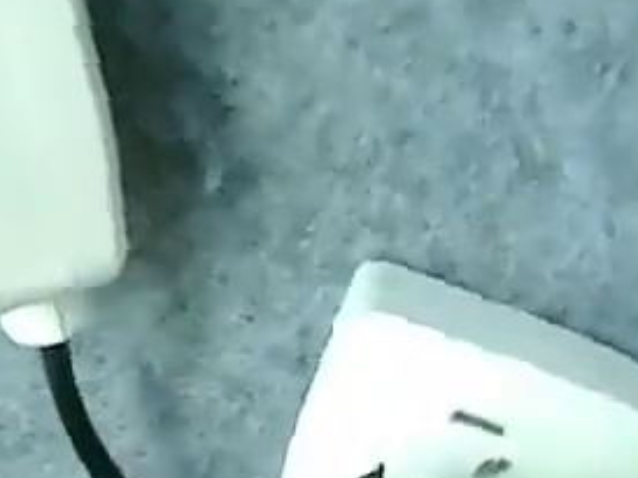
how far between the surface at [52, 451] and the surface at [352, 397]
roughly 5.5 cm
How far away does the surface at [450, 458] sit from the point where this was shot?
roughly 12.4 cm
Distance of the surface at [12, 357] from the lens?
roughly 15.2 cm
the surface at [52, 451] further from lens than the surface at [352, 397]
yes
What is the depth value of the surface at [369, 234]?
roughly 13.8 cm
